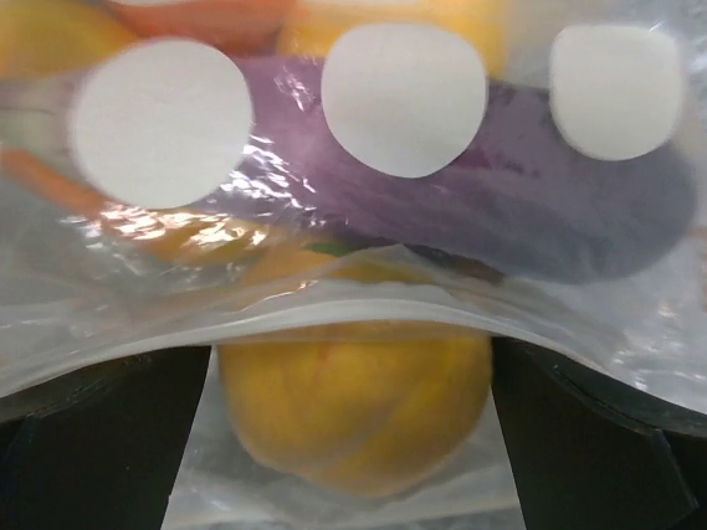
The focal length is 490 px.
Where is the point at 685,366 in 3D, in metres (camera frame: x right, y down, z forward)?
(0.133, 0.041, 0.191)

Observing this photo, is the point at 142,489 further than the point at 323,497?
No

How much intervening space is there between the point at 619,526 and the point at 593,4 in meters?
0.192

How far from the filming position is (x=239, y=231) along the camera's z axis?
0.127 meters

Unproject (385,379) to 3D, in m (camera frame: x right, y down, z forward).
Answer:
(0.008, 0.027, 0.114)

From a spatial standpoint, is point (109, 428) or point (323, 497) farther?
point (323, 497)

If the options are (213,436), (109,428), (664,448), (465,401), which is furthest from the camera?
(213,436)

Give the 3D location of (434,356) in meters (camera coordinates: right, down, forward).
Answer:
(0.020, 0.022, 0.118)

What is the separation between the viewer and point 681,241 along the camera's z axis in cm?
19.1

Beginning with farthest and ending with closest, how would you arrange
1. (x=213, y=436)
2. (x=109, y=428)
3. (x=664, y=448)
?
(x=213, y=436) → (x=109, y=428) → (x=664, y=448)

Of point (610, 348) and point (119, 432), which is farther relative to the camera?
point (610, 348)

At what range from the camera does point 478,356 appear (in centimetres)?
12.5

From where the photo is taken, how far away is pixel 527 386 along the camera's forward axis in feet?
0.370

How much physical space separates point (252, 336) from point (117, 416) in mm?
35

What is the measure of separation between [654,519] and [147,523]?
10.3 cm

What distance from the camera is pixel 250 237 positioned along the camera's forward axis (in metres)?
0.128

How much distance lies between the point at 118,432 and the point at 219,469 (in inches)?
3.74

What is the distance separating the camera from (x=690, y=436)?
0.063 m

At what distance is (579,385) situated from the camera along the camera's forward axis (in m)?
0.092

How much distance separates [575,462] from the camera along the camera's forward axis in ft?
0.284

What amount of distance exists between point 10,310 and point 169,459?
0.269ft

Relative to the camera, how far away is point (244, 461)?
0.183m

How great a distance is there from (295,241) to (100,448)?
0.064m
